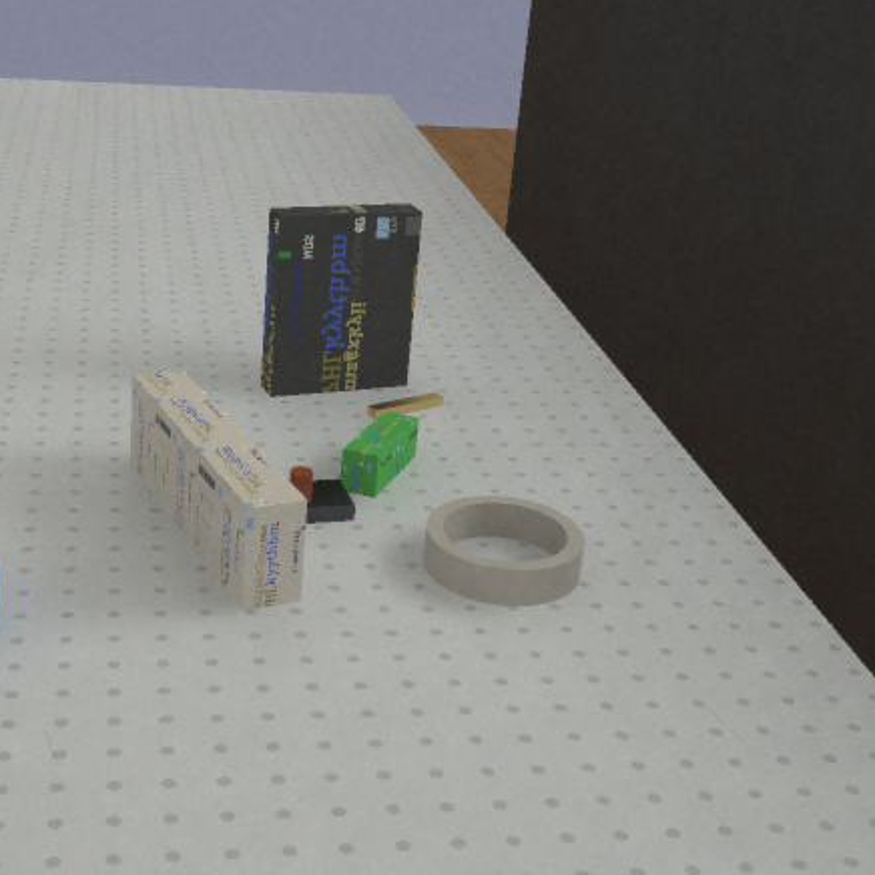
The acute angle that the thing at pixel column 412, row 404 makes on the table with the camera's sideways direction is 37 degrees.
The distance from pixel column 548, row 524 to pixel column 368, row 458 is 5.1 inches.
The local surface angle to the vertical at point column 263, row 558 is 0 degrees.
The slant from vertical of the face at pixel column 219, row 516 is 0 degrees.
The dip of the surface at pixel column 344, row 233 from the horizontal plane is 90 degrees.
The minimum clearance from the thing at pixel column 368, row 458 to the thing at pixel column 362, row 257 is 4.2 inches.
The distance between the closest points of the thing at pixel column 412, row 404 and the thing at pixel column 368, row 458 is 2.1 inches.
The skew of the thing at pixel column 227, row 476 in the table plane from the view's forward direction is 31 degrees.
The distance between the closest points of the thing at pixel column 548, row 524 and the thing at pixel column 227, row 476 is 3.4 inches.
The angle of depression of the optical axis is 24 degrees.
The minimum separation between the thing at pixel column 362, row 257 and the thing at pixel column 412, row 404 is 1.3 inches.
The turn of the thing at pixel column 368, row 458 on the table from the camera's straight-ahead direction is 18 degrees.
